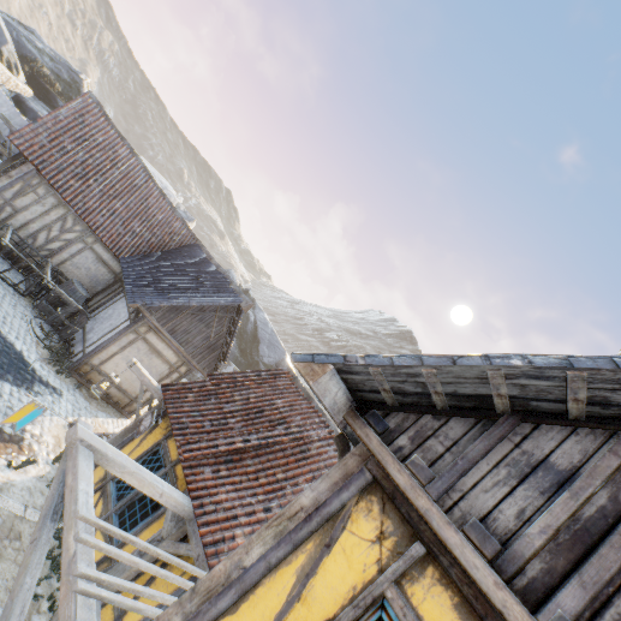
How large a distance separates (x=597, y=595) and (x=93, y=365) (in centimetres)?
1399

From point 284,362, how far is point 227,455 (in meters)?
4.12

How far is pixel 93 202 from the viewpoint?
14831 millimetres

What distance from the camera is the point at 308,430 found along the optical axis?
9.73 m

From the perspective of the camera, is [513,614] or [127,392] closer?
[513,614]

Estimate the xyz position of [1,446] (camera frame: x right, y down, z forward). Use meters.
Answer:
(-6.56, 2.86, 8.40)

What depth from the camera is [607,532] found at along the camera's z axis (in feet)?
7.98

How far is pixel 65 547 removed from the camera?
14.4ft

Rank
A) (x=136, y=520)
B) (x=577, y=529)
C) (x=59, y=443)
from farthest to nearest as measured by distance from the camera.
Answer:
(x=59, y=443) > (x=136, y=520) > (x=577, y=529)

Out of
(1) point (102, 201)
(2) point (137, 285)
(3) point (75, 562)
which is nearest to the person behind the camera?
(3) point (75, 562)

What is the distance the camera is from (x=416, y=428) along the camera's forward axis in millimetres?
3372

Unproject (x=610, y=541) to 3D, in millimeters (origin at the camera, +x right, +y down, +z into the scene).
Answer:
(1786, 1363, 2372)

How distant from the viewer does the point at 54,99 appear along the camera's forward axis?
2849 centimetres

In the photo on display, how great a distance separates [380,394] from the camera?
3521mm

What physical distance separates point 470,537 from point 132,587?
3.94 meters

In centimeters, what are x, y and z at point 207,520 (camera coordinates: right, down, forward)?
(-181, 367, 702)

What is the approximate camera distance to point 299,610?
3061 mm

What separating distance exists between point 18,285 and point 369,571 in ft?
47.8

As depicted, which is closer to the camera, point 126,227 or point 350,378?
point 350,378

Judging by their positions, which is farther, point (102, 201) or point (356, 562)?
point (102, 201)

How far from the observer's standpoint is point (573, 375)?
2.53 metres

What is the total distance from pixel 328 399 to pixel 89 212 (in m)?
14.9

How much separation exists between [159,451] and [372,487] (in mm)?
7158
